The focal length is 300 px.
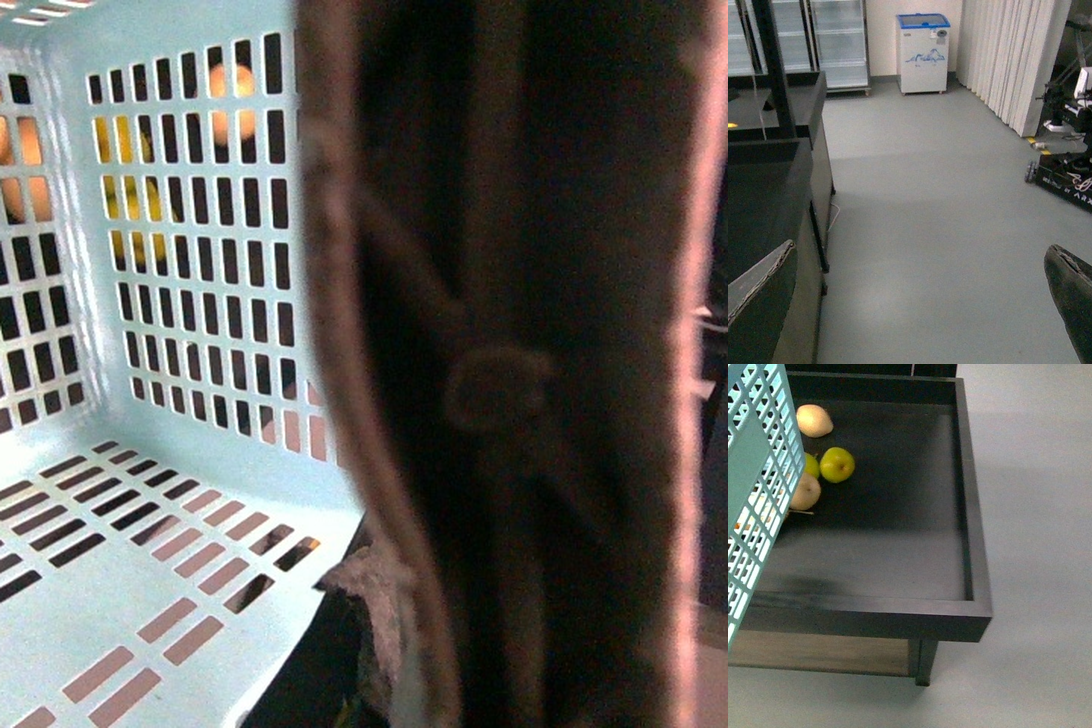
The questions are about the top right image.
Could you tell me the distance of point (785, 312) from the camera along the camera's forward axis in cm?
8.9

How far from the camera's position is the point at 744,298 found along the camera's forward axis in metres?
0.069

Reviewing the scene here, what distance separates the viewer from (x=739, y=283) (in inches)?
2.93

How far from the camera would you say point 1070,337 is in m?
0.089

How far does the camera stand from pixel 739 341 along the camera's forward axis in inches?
2.65

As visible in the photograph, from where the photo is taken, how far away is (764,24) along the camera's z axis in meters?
0.815

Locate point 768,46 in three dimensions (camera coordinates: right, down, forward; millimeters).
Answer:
(-401, -384, 836)

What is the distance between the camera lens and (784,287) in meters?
0.087

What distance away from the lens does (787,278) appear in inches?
3.49

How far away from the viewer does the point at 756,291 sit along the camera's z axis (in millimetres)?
73
